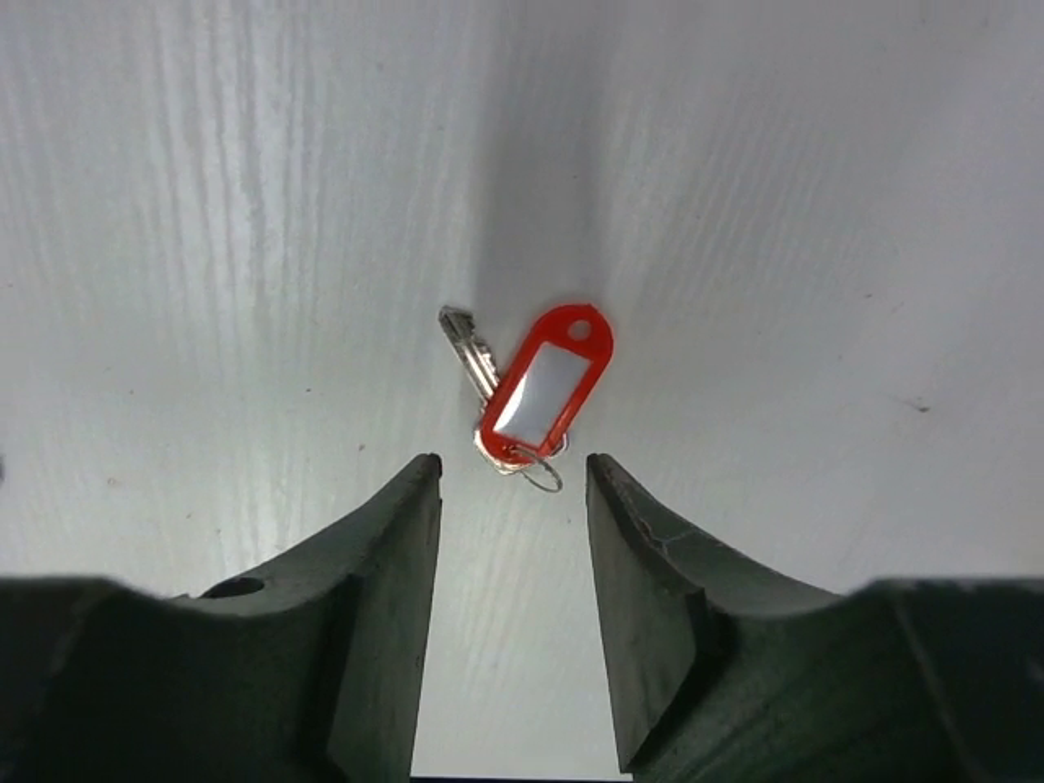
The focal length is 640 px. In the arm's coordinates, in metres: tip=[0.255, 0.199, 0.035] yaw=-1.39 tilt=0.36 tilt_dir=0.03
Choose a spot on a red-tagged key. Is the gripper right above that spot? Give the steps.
Red-tagged key: pixel (560, 362)
Where the gripper would land: (509, 411)
Offset right in the picture ~ 0.014 m
Offset up in the picture ~ 0.014 m
Picture right, in the arm's axes = (cos(yaw), sin(yaw)) = (cos(-1.39), sin(-1.39)) = (0.180, -0.984)
Picture up, in the arm's axes = (-sin(yaw), cos(yaw)) = (0.984, 0.180)
Move = offset right * picture right + offset up * picture up = 0.014 * (0.180, -0.984) + 0.014 * (0.984, 0.180) = (0.016, -0.011) m
New position = tip + move = (0.255, 0.199) + (0.016, -0.011) = (0.271, 0.188) m
Length of the move = sqrt(0.016**2 + (-0.011)**2) = 0.019 m
Lined up (within 0.02 m)? 0.019 < 0.02, so yes
